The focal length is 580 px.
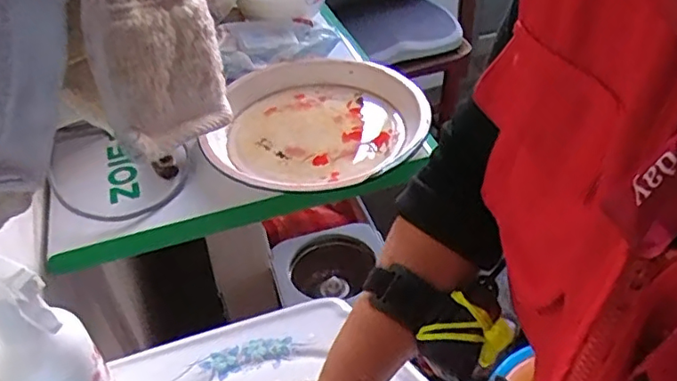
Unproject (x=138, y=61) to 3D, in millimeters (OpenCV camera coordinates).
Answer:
(-65, -42, 188)

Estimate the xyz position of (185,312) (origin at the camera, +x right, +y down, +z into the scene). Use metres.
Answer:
(-0.310, 0.248, 1.166)

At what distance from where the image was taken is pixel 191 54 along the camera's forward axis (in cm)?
21.3

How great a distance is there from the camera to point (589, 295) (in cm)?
26.1

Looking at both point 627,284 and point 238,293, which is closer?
point 627,284

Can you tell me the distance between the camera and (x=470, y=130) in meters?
0.435

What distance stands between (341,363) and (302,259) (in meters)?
0.863

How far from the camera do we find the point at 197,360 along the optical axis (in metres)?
0.572

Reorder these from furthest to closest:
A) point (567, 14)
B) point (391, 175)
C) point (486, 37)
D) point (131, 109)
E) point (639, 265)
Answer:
point (486, 37)
point (391, 175)
point (567, 14)
point (639, 265)
point (131, 109)

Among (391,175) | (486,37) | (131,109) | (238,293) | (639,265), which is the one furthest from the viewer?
(486,37)

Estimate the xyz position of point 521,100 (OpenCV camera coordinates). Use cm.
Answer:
(10.0, -4.9, 31.7)

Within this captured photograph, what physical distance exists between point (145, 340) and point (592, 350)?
3.269 ft

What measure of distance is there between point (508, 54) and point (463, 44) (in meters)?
1.277

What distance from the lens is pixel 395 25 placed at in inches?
67.63

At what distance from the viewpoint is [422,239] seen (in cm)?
44.0

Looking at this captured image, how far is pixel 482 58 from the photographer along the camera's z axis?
6.903 ft

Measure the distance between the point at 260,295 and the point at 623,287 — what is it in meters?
1.073

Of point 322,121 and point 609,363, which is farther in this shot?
point 322,121

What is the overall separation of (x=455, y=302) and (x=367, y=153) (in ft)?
1.265

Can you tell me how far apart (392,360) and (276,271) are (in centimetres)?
82.4

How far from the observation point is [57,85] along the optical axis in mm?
185

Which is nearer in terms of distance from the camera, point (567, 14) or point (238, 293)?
point (567, 14)

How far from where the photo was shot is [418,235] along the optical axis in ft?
1.450
